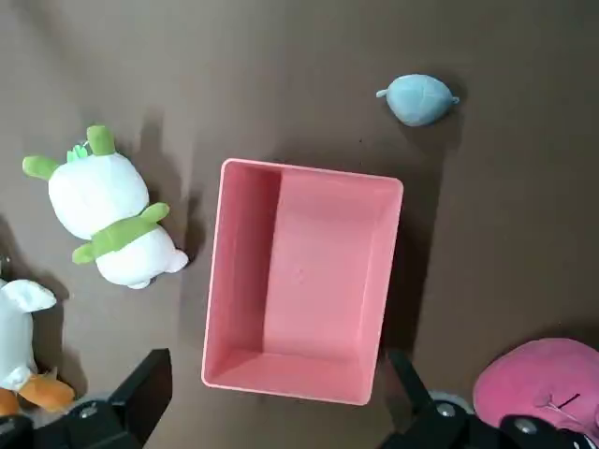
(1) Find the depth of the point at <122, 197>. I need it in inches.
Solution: 20
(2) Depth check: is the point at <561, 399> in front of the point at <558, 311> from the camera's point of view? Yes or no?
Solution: Yes.
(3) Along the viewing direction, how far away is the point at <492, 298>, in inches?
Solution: 23
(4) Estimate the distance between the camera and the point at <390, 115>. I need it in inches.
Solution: 22
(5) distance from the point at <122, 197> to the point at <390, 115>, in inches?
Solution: 16
